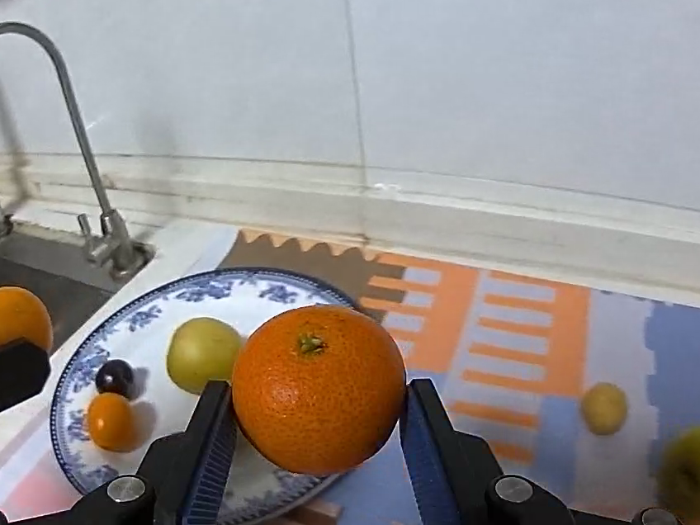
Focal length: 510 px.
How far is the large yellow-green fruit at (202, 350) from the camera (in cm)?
29.8
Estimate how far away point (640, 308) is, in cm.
31.1
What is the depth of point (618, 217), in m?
0.34
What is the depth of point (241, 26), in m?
0.38
